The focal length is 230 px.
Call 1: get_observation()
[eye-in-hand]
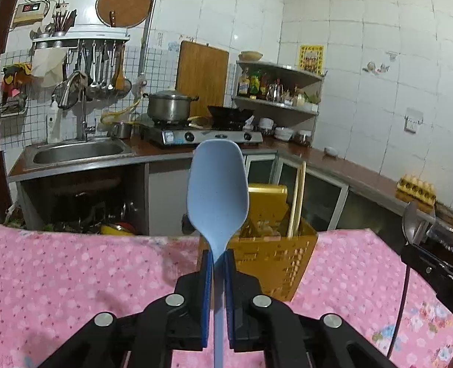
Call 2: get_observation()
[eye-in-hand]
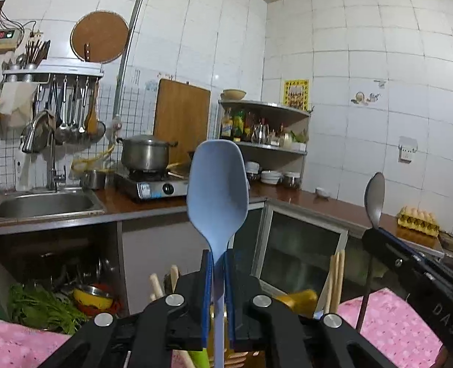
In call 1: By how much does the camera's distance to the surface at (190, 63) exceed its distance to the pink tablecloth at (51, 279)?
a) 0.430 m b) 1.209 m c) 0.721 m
b
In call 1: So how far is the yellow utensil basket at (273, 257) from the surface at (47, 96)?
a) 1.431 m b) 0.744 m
a
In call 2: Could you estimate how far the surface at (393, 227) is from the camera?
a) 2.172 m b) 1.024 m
b
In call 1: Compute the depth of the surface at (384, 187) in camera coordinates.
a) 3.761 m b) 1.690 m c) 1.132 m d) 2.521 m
c
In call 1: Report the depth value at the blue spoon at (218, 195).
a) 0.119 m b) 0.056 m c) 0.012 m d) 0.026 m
a
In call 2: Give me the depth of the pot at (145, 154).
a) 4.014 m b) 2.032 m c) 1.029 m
c
